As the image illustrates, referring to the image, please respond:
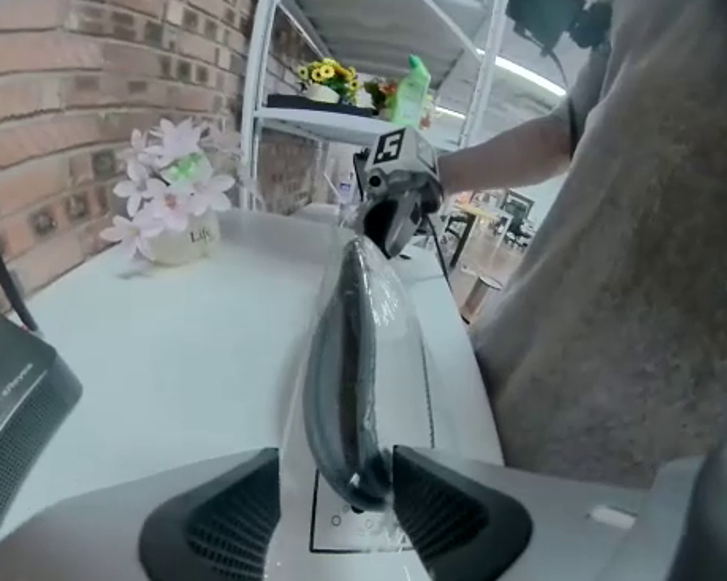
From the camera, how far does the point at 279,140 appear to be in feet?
2.888

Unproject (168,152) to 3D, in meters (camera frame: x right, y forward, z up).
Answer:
(-0.217, 0.210, 0.171)

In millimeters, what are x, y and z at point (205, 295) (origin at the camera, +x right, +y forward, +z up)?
(-188, 249, -1)

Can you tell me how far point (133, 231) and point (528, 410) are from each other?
446mm

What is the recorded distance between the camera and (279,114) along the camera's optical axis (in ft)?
1.837

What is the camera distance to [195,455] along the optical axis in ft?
0.356

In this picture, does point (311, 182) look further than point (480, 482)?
Yes

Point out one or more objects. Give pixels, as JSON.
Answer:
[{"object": "footwear", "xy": [344, 372]}]

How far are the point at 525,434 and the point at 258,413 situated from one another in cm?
22.7

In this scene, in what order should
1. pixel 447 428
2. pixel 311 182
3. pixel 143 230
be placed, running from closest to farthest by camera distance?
pixel 447 428, pixel 143 230, pixel 311 182

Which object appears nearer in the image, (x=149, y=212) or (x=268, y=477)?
(x=268, y=477)

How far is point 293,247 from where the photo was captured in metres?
0.419

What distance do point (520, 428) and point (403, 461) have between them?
6.72 inches

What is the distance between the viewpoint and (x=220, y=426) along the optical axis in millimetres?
131

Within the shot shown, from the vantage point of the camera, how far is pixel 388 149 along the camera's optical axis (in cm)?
32.6

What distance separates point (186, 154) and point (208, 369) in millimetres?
249

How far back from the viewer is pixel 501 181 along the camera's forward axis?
34.3cm

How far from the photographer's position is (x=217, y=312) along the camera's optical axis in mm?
230
